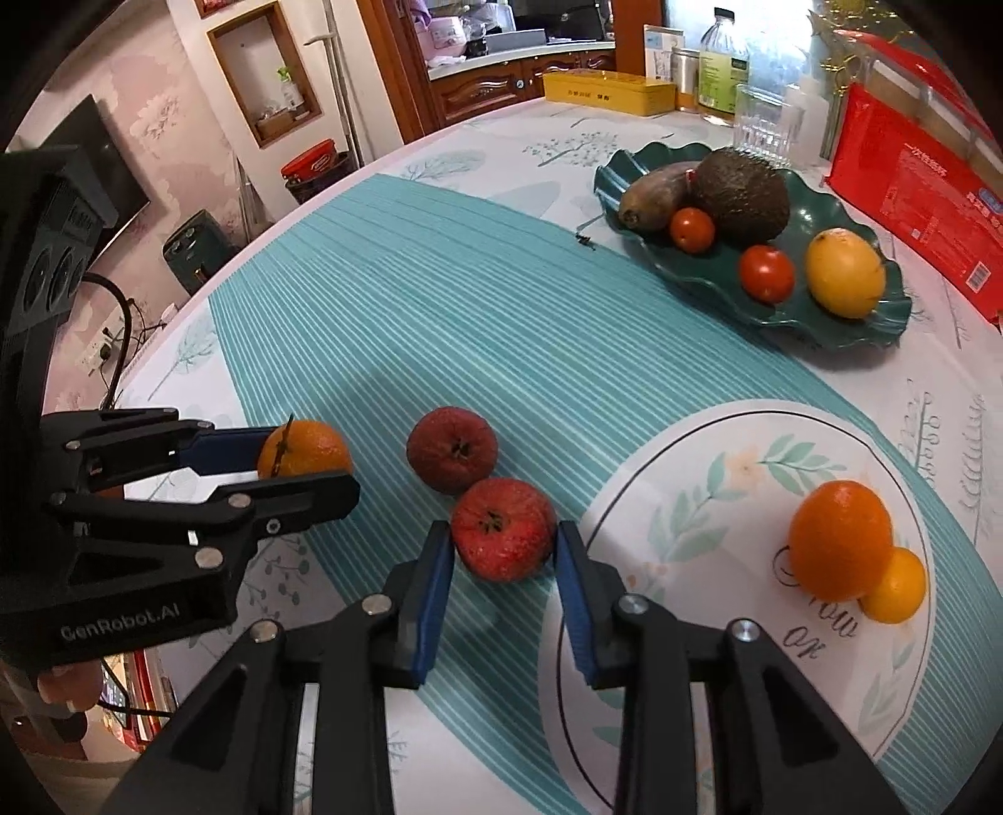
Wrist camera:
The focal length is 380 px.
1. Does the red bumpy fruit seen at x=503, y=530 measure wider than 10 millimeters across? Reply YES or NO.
YES.
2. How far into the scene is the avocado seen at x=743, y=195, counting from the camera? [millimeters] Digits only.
150
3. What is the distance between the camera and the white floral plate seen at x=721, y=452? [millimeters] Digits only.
142
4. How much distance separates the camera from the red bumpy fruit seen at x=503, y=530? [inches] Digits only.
4.3
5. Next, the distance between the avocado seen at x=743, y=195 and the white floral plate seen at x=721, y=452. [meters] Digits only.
0.144
